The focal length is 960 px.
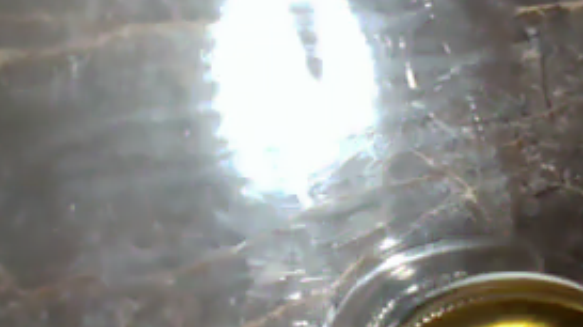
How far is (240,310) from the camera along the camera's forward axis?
0.276 meters

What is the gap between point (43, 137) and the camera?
11.02 inches

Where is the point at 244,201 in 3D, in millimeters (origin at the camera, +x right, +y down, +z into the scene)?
(-13, 11, 277)

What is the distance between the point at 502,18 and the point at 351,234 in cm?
7.6

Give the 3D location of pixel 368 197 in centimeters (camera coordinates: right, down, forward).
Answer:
(2.2, 1.0, 27.6)

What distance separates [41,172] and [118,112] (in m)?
0.028

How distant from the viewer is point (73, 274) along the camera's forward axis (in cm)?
27.8

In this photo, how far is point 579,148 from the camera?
27.5 cm

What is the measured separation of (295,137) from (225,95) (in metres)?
0.024

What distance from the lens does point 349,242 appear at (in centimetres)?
27.5

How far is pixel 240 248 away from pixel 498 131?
0.081 m

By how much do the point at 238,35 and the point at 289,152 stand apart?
37mm

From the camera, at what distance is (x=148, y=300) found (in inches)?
10.89

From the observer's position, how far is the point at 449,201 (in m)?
0.275

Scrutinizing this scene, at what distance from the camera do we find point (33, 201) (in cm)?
27.9

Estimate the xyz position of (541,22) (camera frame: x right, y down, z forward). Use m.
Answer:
(0.072, -0.041, 0.277)

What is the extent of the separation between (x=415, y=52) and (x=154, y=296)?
102mm

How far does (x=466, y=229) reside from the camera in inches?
10.81
